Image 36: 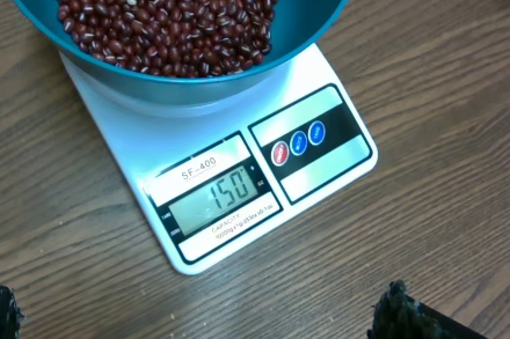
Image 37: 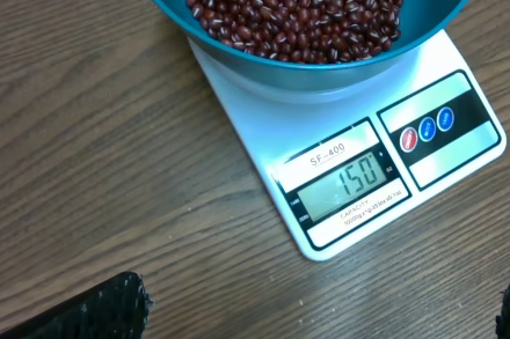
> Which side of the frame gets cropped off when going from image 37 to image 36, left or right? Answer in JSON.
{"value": "left"}
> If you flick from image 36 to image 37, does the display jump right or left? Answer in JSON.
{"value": "right"}
